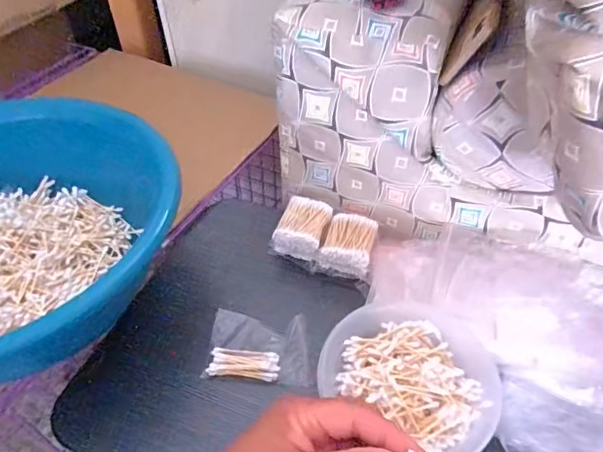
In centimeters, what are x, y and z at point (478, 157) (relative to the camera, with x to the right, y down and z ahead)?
(19.5, -7.6, 52.0)

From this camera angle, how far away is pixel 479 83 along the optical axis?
46.3 centimetres

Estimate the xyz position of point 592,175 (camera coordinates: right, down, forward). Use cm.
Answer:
(20.7, -3.6, 33.6)

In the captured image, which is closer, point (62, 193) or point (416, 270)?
point (416, 270)

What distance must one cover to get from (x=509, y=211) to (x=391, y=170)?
5.75 inches

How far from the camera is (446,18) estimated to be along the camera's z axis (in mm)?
488

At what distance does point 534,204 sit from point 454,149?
112 mm

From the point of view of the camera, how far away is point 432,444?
0.425 metres

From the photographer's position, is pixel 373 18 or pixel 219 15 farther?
pixel 219 15

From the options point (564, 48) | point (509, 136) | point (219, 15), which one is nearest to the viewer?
point (564, 48)

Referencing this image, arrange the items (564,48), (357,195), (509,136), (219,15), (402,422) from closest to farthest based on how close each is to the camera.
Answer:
(564,48) < (402,422) < (509,136) < (357,195) < (219,15)

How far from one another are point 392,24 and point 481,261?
28.6 cm

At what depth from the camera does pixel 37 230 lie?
0.595m

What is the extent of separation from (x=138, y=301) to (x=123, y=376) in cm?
9.8

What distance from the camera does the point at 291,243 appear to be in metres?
0.603

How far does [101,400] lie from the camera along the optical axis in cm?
53.3

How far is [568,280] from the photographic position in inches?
20.90

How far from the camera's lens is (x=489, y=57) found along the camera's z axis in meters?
0.461

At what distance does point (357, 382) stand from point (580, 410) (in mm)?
231

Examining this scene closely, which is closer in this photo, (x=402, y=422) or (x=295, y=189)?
(x=402, y=422)

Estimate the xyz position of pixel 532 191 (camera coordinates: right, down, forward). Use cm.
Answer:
(25.8, -3.9, 52.8)

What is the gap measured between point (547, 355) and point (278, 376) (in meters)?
0.287

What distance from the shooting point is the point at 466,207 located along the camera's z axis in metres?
0.572
